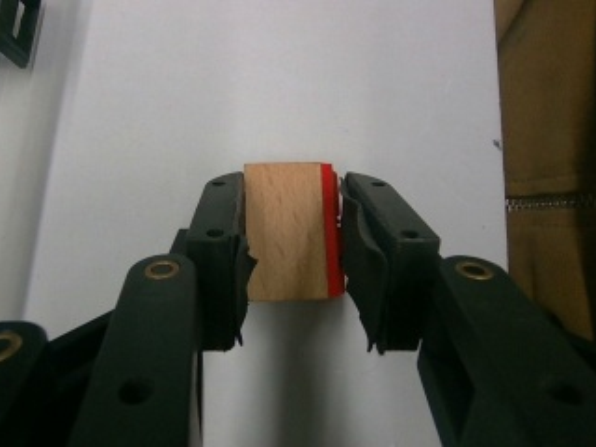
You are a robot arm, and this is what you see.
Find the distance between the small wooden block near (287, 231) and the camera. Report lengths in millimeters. 92
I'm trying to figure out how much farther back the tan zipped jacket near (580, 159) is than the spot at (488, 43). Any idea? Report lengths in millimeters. 32
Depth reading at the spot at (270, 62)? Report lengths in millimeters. 126
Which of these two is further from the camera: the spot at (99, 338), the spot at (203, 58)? spot at (203, 58)
